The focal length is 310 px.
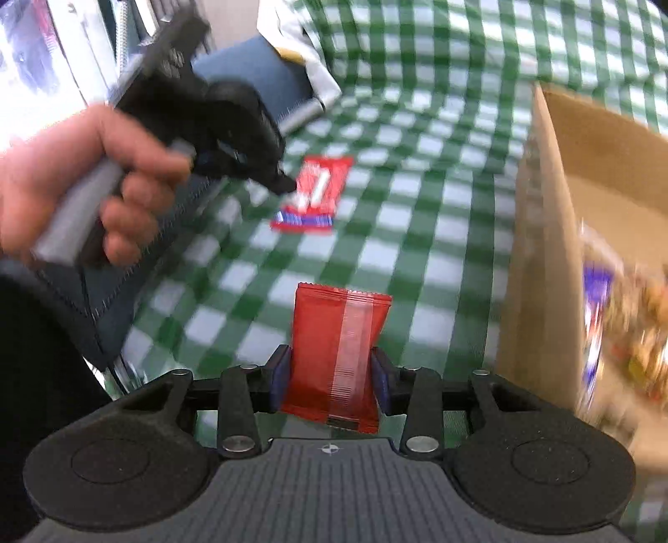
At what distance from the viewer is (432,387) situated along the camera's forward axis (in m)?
0.083

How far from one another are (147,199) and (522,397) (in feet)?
0.627

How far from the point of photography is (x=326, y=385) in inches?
5.40

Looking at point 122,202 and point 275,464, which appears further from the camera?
point 122,202

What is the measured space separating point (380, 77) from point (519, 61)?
0.256 meters

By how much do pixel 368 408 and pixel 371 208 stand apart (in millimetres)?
263

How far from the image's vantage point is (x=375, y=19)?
15.23 inches

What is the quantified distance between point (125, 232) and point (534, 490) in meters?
0.199

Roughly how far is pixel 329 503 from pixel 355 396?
3.66 inches

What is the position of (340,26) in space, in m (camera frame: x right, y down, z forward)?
(0.017, -0.449, 0.420)

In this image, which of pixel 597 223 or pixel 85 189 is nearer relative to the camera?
pixel 85 189

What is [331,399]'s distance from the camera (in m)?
0.135

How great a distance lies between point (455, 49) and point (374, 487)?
56.5 centimetres

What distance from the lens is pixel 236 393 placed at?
0.259 feet

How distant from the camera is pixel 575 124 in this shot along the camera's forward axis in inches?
8.64

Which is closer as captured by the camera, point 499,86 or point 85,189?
point 85,189

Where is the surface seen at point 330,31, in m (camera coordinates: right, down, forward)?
(-0.001, -0.446, 0.432)

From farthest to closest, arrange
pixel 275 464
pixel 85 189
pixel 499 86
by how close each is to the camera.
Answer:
pixel 499 86 → pixel 85 189 → pixel 275 464

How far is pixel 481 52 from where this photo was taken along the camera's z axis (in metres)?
0.367

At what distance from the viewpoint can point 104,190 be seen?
0.139 m

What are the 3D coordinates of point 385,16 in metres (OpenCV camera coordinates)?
(0.091, -0.437, 0.377)

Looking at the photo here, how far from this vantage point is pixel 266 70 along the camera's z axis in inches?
17.03

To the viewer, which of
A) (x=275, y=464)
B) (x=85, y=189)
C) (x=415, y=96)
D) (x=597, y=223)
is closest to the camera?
(x=275, y=464)
